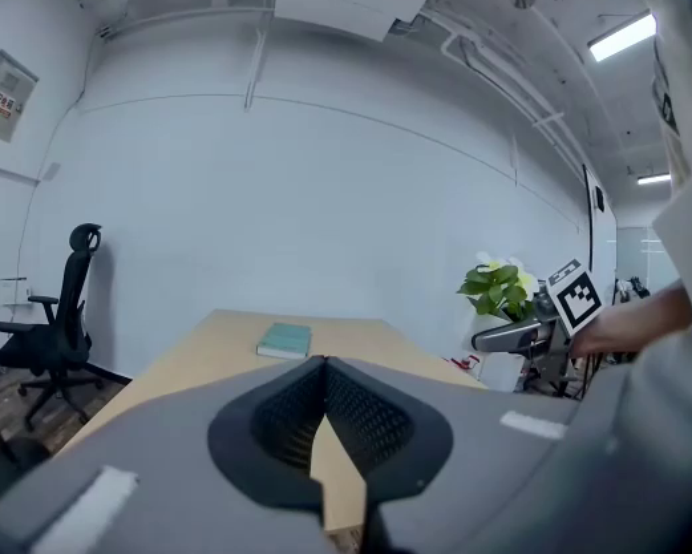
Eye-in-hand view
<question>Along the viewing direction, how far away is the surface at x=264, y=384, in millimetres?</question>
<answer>71 millimetres</answer>
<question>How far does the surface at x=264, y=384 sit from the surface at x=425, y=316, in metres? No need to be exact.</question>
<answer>1.51 metres</answer>
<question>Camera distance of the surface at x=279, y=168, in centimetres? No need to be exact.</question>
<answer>103 centimetres</answer>
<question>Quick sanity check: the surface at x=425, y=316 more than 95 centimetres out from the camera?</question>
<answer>Yes</answer>
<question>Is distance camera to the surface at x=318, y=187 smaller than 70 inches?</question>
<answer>Yes</answer>
